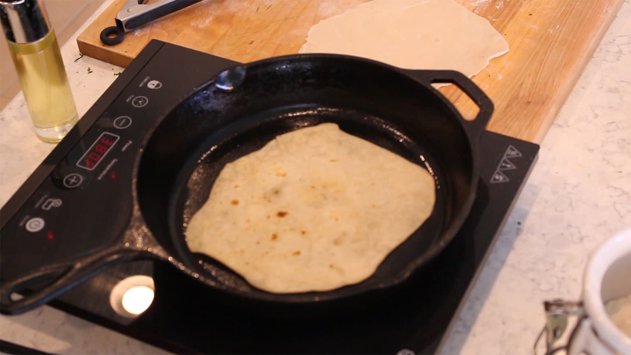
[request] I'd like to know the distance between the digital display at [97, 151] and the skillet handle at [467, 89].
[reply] 35.5 cm
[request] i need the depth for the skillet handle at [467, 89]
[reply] 82.1 cm
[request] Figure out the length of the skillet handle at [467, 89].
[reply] 8.7 cm
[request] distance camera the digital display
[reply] 88.5 cm
